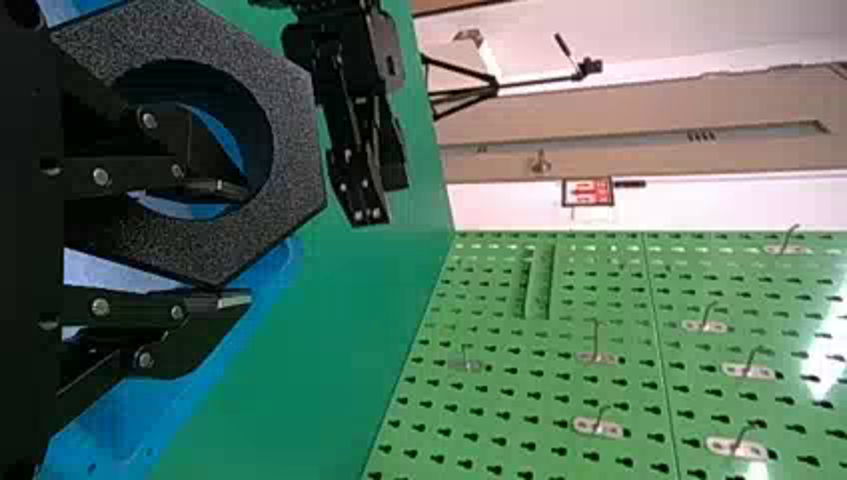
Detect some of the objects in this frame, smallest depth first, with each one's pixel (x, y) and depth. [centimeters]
metal pegboard hook: [732, 369], 76.2 cm
metal pegboard hook: [596, 357], 83.9 cm
green pegboard: [568, 355], 85.8 cm
metal pegboard hook: [462, 363], 89.4 cm
red framed sign: [578, 193], 155.6 cm
beige door: [780, 119], 169.8 cm

